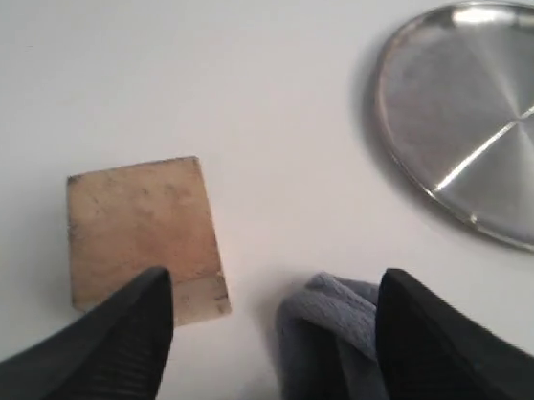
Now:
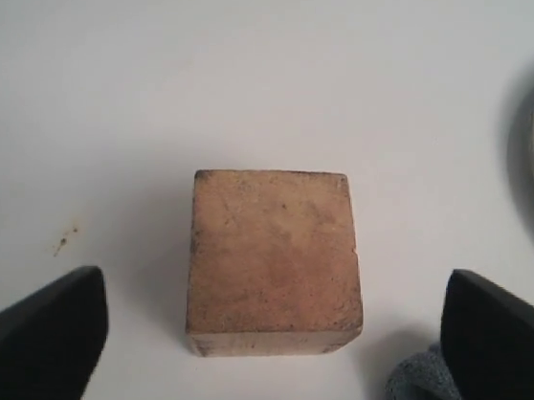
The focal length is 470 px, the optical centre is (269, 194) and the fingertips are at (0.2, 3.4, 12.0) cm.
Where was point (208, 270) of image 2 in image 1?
[85, 253]
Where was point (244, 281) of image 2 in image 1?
[117, 256]
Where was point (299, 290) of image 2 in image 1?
[164, 253]
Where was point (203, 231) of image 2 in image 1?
[77, 224]
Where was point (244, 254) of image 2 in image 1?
[114, 236]
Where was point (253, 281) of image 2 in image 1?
[124, 255]
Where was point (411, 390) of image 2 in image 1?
[293, 324]
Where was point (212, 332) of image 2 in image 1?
[95, 300]
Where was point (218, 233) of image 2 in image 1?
[90, 223]
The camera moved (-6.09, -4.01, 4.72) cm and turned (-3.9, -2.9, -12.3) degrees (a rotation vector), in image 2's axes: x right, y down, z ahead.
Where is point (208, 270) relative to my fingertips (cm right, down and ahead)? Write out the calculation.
Same point in image 1: (85, 253)
Lens distortion: small
Without the rotation = (85, 253) rotated by (3.9, 2.9, 12.3) degrees = (108, 183)
Disparity in x = 108 - 208 = -100 px
Pixels from centre = 108 - 269 = -161 px
Depth = (focal length * move right - pixels from centre * move ahead) / disparity = (470 * (-6.09) - (-161) * 4.72) / (-100) = (-2862.3 - (-759.92)) / (-100) = -2102.38 / (-100) = 21.0 cm
Right of the camera = (x - centre x) * depth / focal length = (208 - 269) * 21.0 / 470 = -2.7 cm
Down from the camera = (y - centre y) * depth / focal length = (270 - 194) * 21.0 / 470 = 3.4 cm
Offset = (right, down, depth) - fingertips = (-2.7, 3.4, 21.0) - (0.2, 3.4, 12.0) = (-2.9, 0.0, 9.0) cm
Between the fingers? no
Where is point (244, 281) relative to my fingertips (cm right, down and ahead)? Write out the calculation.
Same point in image 1: (117, 256)
Lens distortion: small
Without the rotation = (117, 256) rotated by (3.9, 2.9, 12.3) degrees = (137, 193)
Disparity in x = 137 - 244 = -107 px
Pixels from centre = 137 - 269 = -132 px
Depth = (focal length * move right - pixels from centre * move ahead) / disparity = (470 * (-6.09) - (-132) * 4.72) / (-107) = (-2862.3 - (-623.04)) / (-107) = -2239.26 / (-107) = 20.9 cm
Right of the camera = (x - centre x) * depth / focal length = (244 - 269) * 20.9 / 470 = -1.1 cm
Down from the camera = (y - centre y) * depth / focal length = (281 - 194) * 20.9 / 470 = 3.9 cm
Offset = (right, down, depth) - fingertips = (-1.1, 3.9, 20.9) - (0.2, 3.4, 12.0) = (-1.3, 0.5, 8.9) cm
Between the fingers? no
